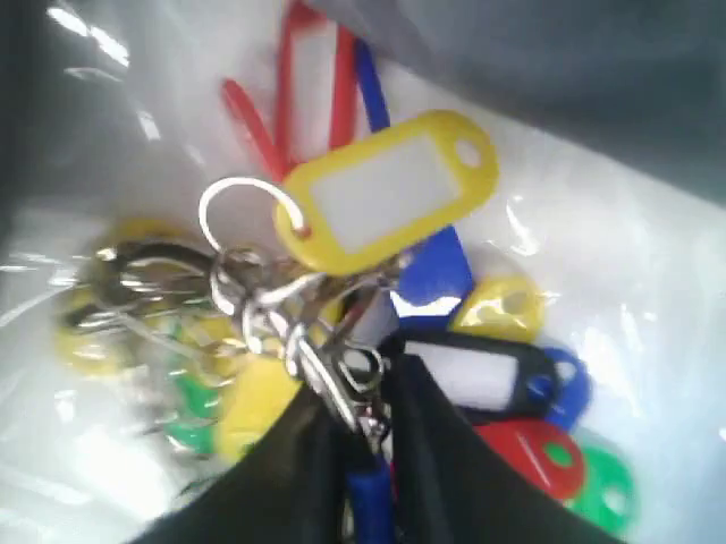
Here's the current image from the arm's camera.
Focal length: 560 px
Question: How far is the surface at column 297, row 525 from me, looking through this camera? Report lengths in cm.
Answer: about 6.2 centimetres

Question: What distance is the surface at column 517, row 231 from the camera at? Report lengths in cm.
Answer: about 14.7 centimetres

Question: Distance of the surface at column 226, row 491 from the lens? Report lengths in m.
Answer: about 0.070 metres

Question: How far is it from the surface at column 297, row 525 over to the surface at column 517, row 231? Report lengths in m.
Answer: about 0.103 metres

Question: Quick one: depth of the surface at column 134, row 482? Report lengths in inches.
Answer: about 5.9 inches

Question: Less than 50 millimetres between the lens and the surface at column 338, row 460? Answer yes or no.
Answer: no

